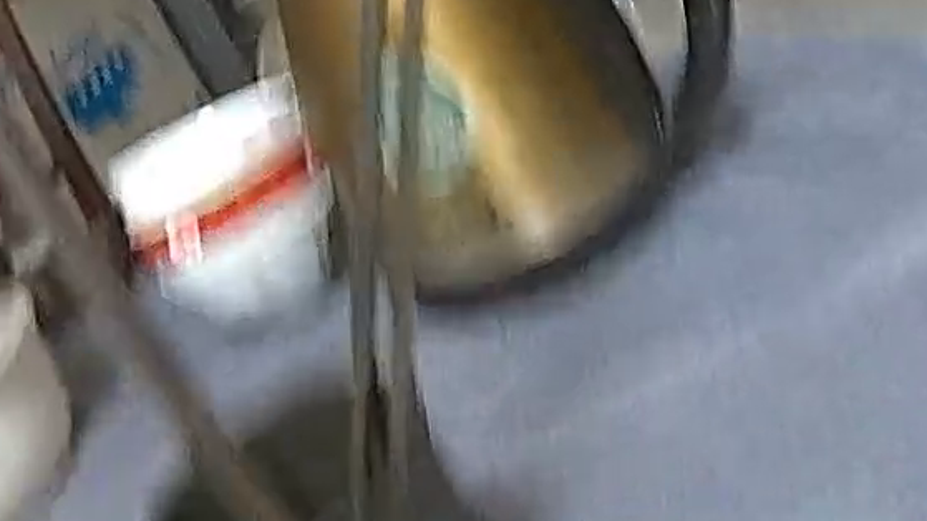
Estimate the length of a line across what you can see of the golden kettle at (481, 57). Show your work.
Physical span ~ 19.8 cm
Edges: (299, 97), (732, 3)
Apparent span = sqrt((732 - 299)**2 + (97 - 3)**2) = 443 px
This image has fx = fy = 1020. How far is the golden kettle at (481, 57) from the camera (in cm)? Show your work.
Depth = focal length * physical span / apparent span = 1020 * 19.8 / 443 = 45.6 cm
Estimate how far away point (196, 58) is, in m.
2.61
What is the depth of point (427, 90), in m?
0.41
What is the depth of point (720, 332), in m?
0.39
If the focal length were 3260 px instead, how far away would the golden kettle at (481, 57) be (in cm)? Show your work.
Depth = focal length * physical span / apparent span = 3260 * 19.8 / 443 = 145.7 cm
